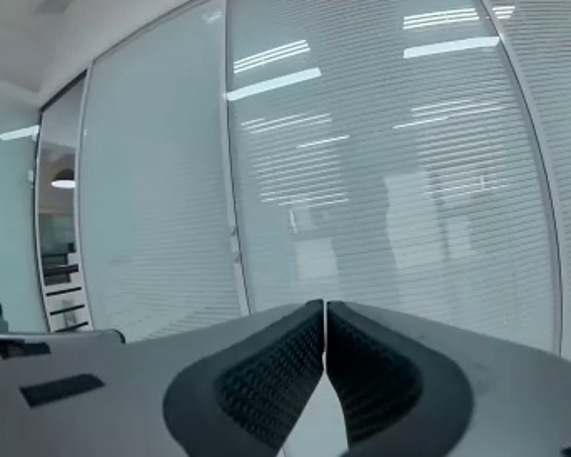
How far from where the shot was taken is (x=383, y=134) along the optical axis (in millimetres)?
721

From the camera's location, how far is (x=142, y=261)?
3.638 ft

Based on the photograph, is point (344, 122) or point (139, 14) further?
point (139, 14)

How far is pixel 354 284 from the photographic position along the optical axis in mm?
800

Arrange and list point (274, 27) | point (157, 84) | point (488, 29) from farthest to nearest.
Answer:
point (157, 84) → point (274, 27) → point (488, 29)

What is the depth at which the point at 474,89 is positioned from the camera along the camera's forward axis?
0.589 meters

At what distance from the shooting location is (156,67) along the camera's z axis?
1049mm

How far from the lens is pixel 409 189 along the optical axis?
70.8 centimetres

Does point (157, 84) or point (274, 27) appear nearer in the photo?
point (274, 27)

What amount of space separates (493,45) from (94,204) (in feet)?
6.391

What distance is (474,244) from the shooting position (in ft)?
2.128

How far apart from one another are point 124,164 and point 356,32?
1.203 meters

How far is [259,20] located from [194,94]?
425 millimetres

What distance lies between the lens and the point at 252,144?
88.6 cm

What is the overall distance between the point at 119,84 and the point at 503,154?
181.5 centimetres

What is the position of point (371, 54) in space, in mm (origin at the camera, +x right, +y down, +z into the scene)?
(290, -601, 703)

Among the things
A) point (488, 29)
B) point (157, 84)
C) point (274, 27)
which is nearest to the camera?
point (488, 29)

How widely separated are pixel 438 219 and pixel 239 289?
715mm

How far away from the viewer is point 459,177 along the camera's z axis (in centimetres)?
64.6

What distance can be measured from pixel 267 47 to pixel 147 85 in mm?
665

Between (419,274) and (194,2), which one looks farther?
(194,2)

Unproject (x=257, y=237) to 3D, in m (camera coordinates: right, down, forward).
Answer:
(-0.097, 0.033, 0.904)

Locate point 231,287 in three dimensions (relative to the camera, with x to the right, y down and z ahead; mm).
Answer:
(-200, 220, 949)
